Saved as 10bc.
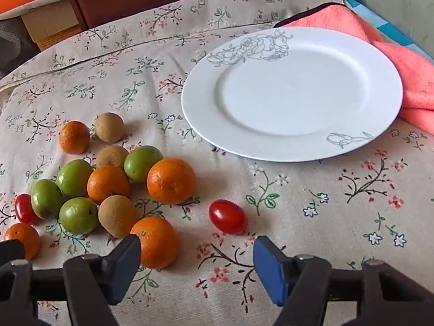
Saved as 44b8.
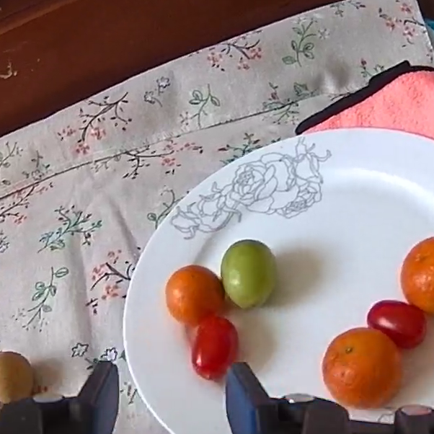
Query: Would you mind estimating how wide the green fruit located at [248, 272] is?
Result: 1.0 in
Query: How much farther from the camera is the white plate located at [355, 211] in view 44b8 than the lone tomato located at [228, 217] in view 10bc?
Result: 2.9 in
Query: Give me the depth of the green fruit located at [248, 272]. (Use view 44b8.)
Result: 9.6 in
